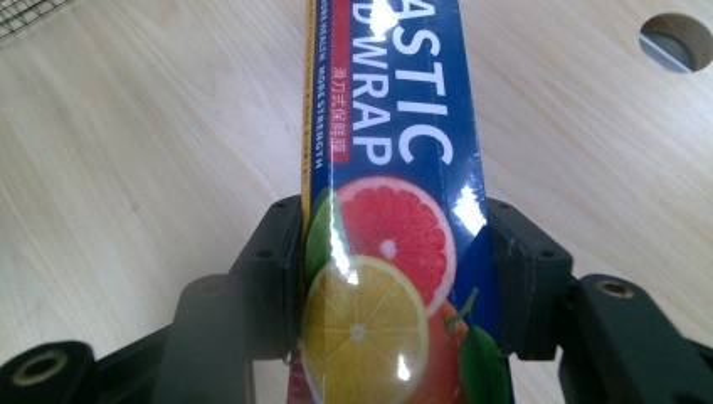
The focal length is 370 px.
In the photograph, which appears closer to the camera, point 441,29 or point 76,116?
point 441,29

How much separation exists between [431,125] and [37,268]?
0.899ft

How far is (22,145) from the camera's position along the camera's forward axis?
0.844 feet

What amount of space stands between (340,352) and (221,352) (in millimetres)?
22

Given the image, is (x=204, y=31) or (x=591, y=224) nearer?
(x=591, y=224)

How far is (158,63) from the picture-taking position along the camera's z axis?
26.9 cm

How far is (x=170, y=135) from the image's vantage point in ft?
0.828

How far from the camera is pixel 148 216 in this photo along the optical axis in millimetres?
238

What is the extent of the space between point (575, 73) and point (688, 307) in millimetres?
157

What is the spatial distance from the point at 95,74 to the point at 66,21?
5.9cm

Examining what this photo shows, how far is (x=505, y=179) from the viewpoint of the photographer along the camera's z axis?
0.230 metres

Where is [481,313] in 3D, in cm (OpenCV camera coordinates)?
(2.5, 2.2, 7.3)

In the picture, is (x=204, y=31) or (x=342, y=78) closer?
(x=342, y=78)

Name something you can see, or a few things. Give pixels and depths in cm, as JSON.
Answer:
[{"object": "plastic wrap box", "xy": [387, 152], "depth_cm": 7.8}]

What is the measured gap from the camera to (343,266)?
0.070 meters

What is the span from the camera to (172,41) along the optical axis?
27.4 cm

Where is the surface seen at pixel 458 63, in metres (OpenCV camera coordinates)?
(0.026, -0.035, 0.092)

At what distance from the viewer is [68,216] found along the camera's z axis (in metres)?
0.241
